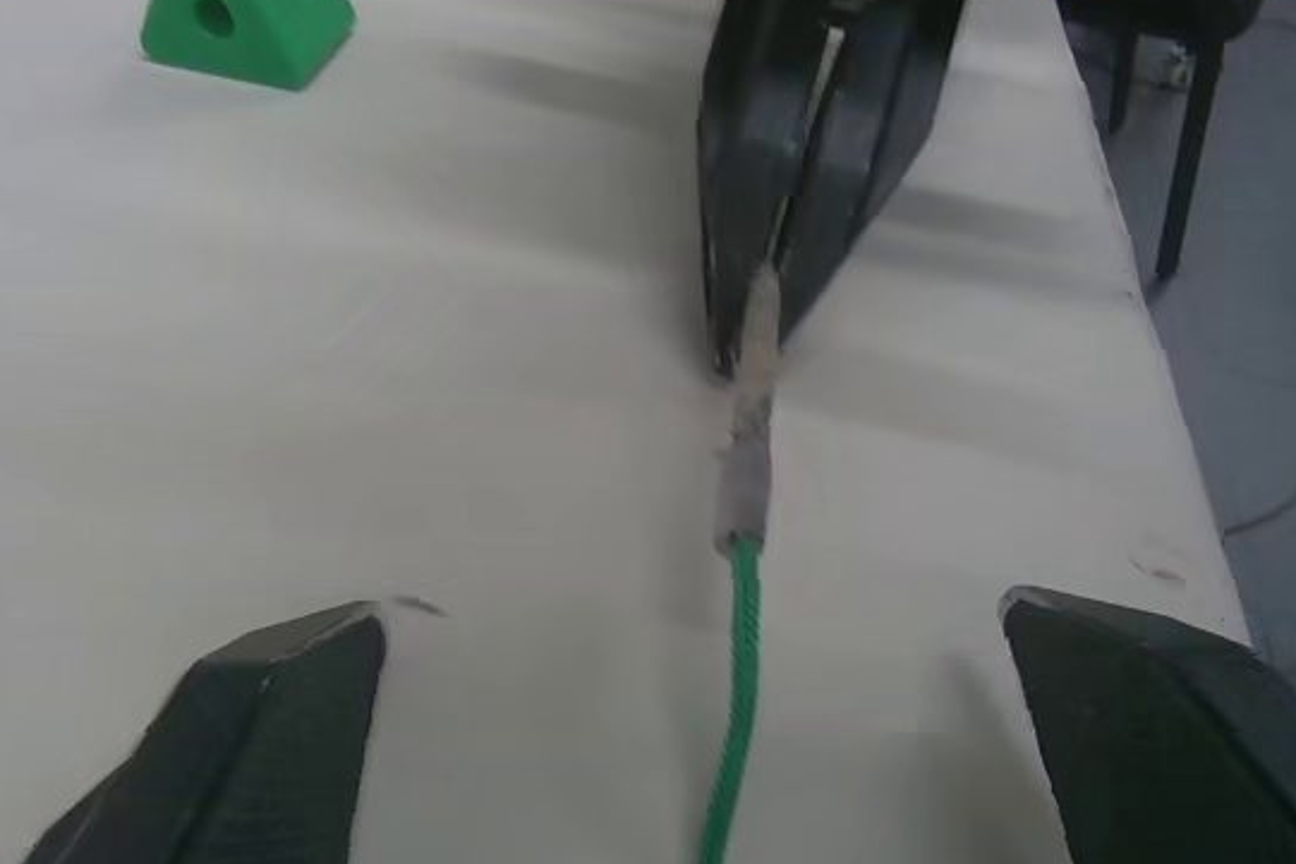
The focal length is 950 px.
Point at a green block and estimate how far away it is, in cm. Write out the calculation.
Location: (252, 25)
Endpoints: (144, 27), (350, 27)
Size in pixels = 350 - 144 = 206 px
Real size ≈ 3.8 cm
Distance = focal length * real size / size in pixels = 950 * 3.8 / 206 = 17.5 cm
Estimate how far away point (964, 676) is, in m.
0.110
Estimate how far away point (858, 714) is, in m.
0.105
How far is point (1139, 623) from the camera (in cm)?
8.2
